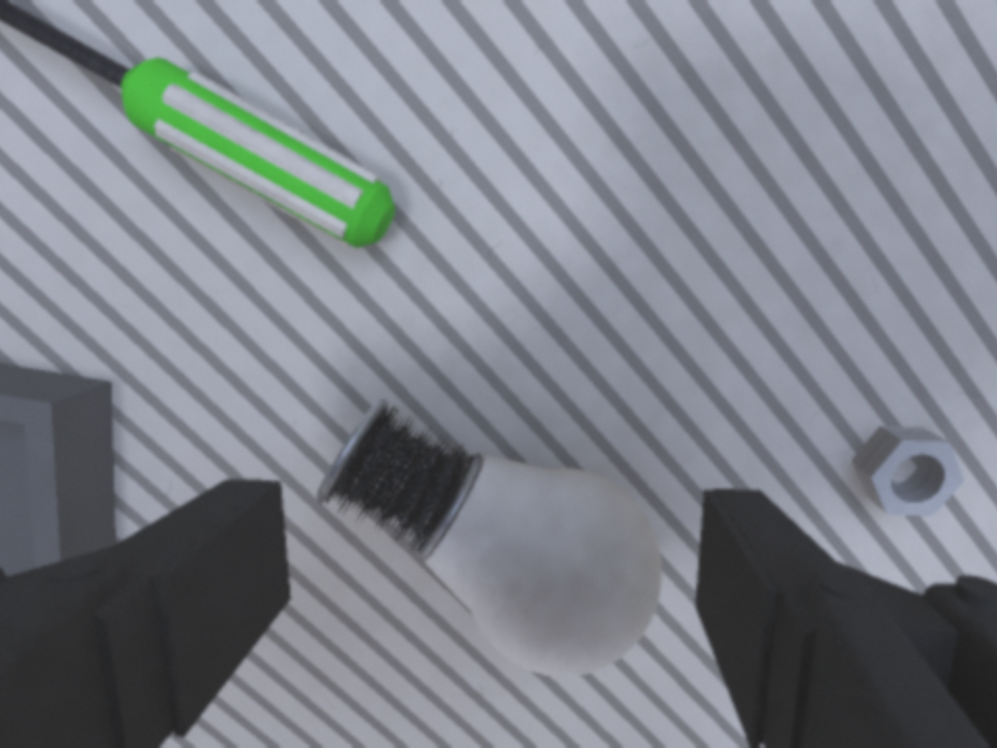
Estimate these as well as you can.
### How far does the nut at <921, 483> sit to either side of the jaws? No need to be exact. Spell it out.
ten centimetres to the right

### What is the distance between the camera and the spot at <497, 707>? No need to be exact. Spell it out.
seventeen centimetres

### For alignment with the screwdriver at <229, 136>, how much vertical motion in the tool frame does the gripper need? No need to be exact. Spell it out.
seven centimetres up

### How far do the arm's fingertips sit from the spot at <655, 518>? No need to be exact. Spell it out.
seven centimetres

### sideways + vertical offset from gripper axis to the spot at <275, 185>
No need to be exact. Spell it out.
five centimetres to the left and six centimetres up

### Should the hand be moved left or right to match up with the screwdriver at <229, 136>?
left

